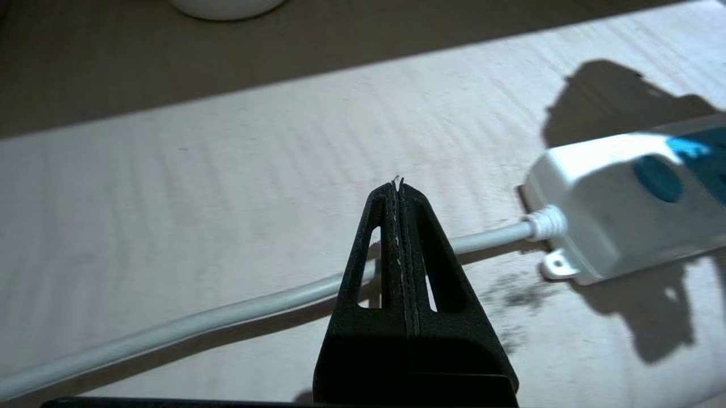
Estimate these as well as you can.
Which sits closer to the camera, the surface at 602,375 or the surface at 26,113, in this frame? Answer: The surface at 602,375
Give the depth of the surface at 231,241 relative to the camera. Report lengths in cm. A rough figure will do. Write numbers in words. Answer: Eighteen centimetres
Find the distance between the surface at 200,222 and the camera. Report lengths in cm. A rough figure will do. Write numbers in words. Answer: Nineteen centimetres
